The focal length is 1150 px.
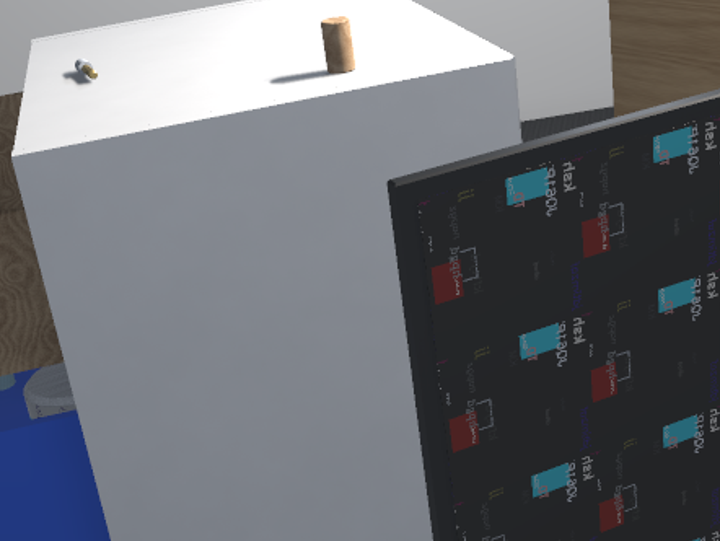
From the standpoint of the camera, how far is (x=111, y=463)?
76.8cm

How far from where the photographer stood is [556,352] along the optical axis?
52.2cm

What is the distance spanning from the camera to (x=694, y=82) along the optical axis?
1.367 metres

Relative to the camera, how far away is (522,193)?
1.597 ft

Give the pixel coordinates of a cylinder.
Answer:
[338,44]

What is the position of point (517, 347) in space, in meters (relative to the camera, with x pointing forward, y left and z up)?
(0.512, -0.070, -0.034)

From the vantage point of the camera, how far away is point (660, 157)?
510 millimetres

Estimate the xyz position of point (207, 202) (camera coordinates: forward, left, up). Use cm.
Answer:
(71.7, 9.6, 4.3)

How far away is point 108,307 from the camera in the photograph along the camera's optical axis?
2.385ft

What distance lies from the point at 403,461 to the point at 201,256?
217mm

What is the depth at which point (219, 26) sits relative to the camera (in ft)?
3.176

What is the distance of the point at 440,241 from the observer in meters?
0.478
